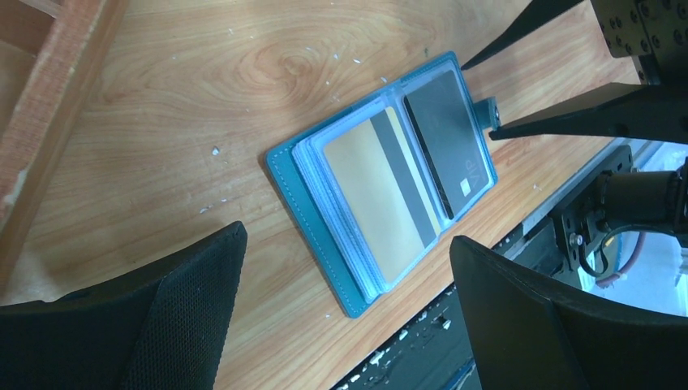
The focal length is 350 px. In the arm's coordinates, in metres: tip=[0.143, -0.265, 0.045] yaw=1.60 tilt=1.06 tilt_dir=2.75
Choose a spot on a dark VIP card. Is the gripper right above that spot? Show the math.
Dark VIP card: at (436, 105)
Spot straight below the gripper: (311, 237)
Offset right in the image: about 0.082 m
Offset up in the image: about 0.083 m
Image right, in the arm's axes = (cos(yaw), sin(yaw)) = (cos(1.60), sin(1.60)) = (-0.029, 1.000)
Image up, in the arm's axes = (-sin(yaw), cos(yaw)) = (-1.000, -0.029)
Move = offset right * image right + offset up * image up = 0.082 * (-0.029, 1.000) + 0.083 * (-1.000, -0.029) = (-0.085, 0.080) m
Goal = tip + move = (0.143, -0.265) + (-0.085, 0.080) = (0.058, -0.185) m
Distance to move = sqrt((-0.085)^2 + 0.080^2) = 0.117 m
Lined up (within 0.02 m)? 0.117 >= 0.02, so no
